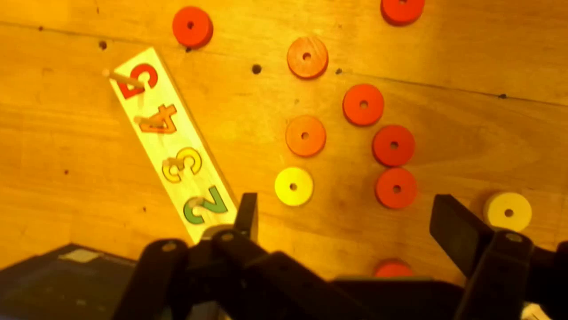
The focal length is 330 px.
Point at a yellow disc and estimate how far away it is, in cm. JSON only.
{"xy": [294, 196], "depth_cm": 30.2}
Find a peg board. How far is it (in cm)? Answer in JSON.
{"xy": [173, 138], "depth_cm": 31.0}
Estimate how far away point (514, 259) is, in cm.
9.6
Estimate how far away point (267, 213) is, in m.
0.32
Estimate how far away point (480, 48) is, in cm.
28.4
